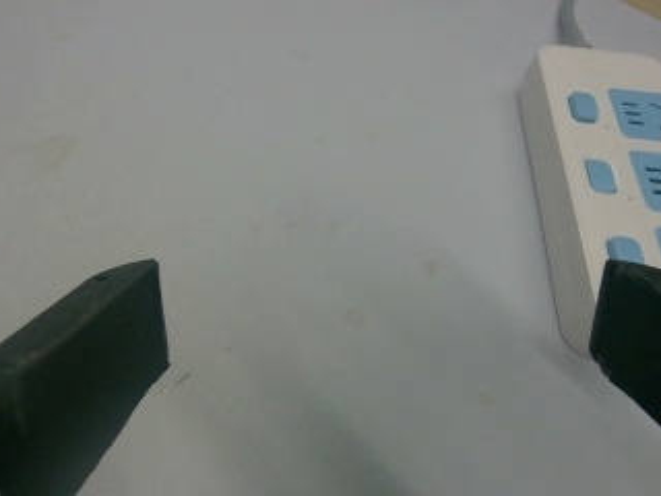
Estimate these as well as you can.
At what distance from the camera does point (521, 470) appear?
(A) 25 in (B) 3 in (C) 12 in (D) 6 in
(D)
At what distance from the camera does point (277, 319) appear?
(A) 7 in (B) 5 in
(A)
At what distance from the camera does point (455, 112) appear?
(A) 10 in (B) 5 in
(A)
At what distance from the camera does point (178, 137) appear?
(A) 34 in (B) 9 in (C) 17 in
(B)
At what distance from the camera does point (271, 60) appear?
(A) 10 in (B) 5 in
(A)
